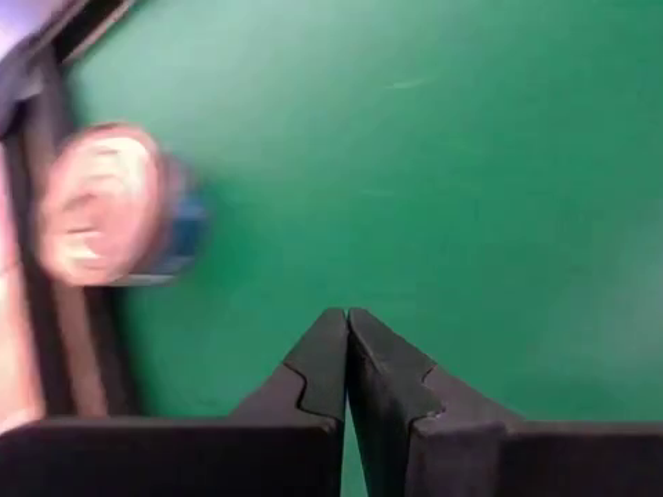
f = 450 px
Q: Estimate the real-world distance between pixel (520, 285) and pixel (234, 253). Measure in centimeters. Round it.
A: approx. 13 centimeters
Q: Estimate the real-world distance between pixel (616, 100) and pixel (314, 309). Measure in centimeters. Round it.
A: approx. 14 centimeters
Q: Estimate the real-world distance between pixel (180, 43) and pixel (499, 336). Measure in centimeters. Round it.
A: approx. 24 centimeters
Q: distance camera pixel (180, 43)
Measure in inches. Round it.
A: approx. 10 inches
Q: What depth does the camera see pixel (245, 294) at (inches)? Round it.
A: approx. 9 inches
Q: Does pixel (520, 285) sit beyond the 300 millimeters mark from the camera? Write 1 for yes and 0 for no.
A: 0
